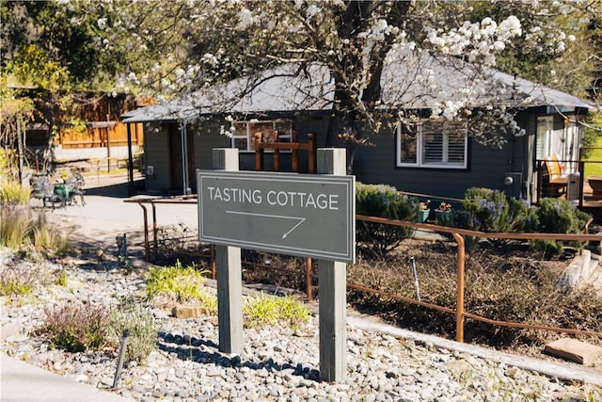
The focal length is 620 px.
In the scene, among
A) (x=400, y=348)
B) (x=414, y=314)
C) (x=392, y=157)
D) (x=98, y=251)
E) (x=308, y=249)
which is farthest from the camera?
(x=392, y=157)

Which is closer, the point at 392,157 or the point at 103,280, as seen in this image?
the point at 103,280

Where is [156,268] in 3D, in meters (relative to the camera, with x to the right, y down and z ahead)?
(-1.96, 0.92, 8.45)

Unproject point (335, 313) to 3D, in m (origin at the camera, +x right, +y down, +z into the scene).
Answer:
(0.26, 0.83, 4.63)

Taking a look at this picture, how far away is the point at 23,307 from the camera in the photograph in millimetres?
6488

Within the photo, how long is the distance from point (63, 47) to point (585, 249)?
22.3 metres

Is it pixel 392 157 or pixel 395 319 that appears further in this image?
pixel 392 157

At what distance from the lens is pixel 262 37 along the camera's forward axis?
28.3 feet

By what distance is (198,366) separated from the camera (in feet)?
16.2

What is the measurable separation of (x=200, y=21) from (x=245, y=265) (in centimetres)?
354

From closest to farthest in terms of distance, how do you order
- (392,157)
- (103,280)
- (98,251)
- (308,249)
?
1. (308,249)
2. (103,280)
3. (98,251)
4. (392,157)

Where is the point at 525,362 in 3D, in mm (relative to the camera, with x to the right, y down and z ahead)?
(1870, 1348, 5180)

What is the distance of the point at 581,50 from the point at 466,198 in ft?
50.0

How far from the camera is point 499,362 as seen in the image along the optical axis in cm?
519

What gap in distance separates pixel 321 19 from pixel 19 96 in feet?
56.0

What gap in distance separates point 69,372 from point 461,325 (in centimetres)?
359

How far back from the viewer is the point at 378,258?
9148mm

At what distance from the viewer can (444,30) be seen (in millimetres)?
8969

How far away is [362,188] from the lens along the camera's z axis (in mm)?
10531

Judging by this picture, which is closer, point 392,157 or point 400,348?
point 400,348

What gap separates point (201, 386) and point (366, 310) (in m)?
3.19

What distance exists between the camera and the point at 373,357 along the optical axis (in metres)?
5.31

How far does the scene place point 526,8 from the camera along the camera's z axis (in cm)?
912
